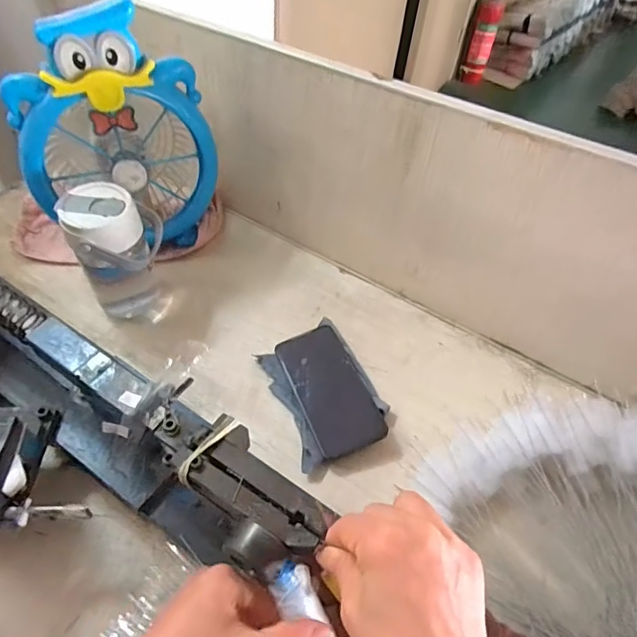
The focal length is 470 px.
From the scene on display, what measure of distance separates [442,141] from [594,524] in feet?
1.341

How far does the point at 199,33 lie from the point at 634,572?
748 millimetres

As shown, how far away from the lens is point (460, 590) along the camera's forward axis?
0.815 ft

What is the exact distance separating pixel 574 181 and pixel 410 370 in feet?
0.899

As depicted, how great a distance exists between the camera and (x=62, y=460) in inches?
19.48

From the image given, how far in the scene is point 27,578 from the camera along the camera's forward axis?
0.425 m

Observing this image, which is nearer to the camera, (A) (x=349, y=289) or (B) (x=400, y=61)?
(A) (x=349, y=289)

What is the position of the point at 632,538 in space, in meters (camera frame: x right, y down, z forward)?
(0.299, 0.209, 0.451)

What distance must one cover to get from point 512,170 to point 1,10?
83.2 centimetres

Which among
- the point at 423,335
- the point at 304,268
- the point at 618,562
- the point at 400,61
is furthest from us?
the point at 400,61

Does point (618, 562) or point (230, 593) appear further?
point (618, 562)

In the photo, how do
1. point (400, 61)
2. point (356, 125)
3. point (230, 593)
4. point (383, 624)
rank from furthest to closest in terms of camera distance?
point (400, 61)
point (356, 125)
point (230, 593)
point (383, 624)

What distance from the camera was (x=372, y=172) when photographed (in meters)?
0.572

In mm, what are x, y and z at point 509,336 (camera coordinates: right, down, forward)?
(246, 23, 611)

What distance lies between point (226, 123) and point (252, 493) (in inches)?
20.51

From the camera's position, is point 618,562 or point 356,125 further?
point 356,125

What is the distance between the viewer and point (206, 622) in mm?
284

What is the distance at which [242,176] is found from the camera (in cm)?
70.6

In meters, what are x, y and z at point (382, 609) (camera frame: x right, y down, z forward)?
(0.032, 0.146, 0.237)

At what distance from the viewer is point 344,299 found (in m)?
0.659

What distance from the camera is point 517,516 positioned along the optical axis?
47.0 centimetres

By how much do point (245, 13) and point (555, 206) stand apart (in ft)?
4.061

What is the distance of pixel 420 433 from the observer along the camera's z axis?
0.534m
